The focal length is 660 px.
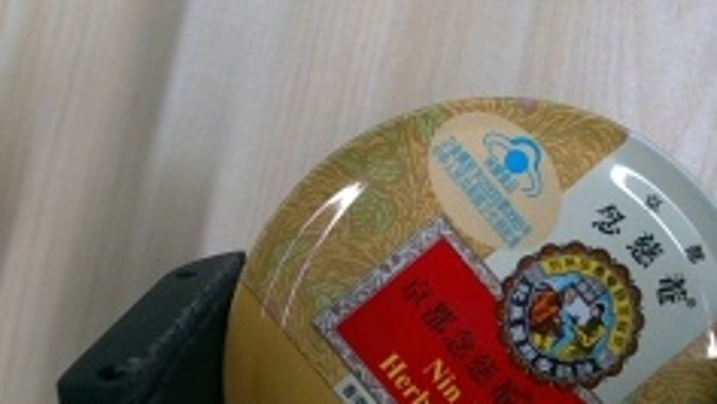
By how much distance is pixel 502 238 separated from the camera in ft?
0.239

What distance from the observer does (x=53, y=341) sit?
0.156m

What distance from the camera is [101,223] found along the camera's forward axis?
16.0 cm

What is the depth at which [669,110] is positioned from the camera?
156mm

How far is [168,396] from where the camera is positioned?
7.1 centimetres

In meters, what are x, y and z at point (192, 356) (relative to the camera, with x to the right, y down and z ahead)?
(-0.019, 0.018, 0.076)

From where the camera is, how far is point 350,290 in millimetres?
74

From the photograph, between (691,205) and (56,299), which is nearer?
(691,205)

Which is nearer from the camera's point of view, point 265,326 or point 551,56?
point 265,326

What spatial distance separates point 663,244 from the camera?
0.071 m

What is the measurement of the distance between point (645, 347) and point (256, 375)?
0.147 feet

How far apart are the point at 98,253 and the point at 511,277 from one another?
4.55 inches

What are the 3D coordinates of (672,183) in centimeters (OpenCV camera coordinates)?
(3.6, -0.2, 7.3)

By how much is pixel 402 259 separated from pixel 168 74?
0.361 feet

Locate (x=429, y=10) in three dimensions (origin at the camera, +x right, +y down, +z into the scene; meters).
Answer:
(0.018, -0.047, 0.164)

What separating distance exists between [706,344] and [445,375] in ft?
0.098

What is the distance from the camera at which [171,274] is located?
91 mm

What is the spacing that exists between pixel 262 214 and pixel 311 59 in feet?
0.129

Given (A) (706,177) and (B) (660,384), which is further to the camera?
(A) (706,177)

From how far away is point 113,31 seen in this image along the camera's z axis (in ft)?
0.549
